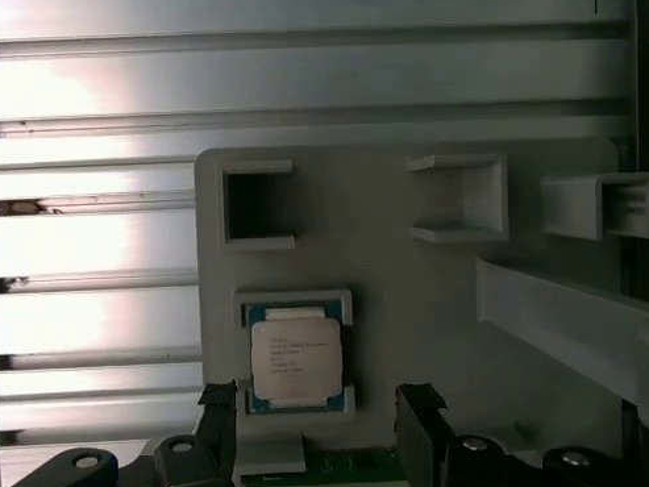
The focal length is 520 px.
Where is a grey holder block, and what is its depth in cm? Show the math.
Pixel: (595, 205)
Opposite edges: (599, 173), (602, 238)
Size in the image = sqrt((602 - 599)**2 + (238 - 173)**2) = 65 px
Actual size ~ 2.9 cm
Depth = focal length * actual size / size in the image = 520 * 2.9 / 65 = 23.2 cm
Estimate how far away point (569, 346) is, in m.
0.188
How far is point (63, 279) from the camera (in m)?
0.268
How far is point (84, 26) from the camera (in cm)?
26.1
